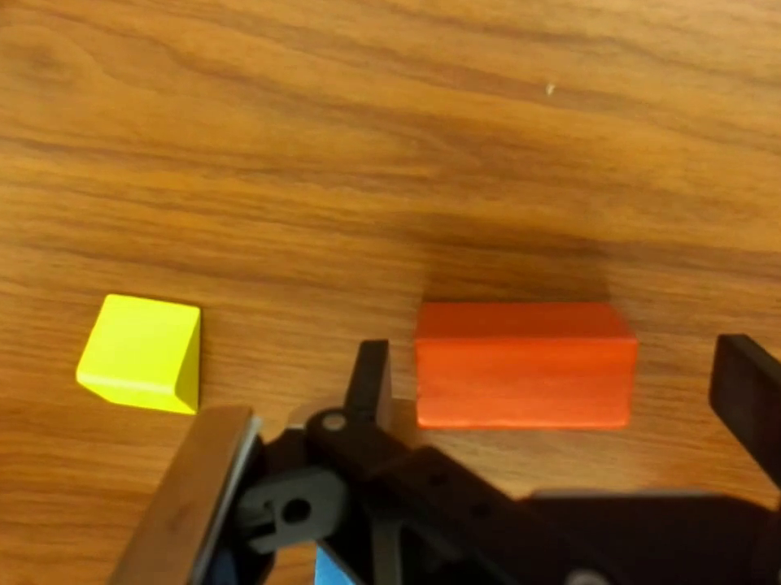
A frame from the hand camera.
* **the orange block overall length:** 2.3 inches
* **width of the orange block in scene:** 1.5 inches
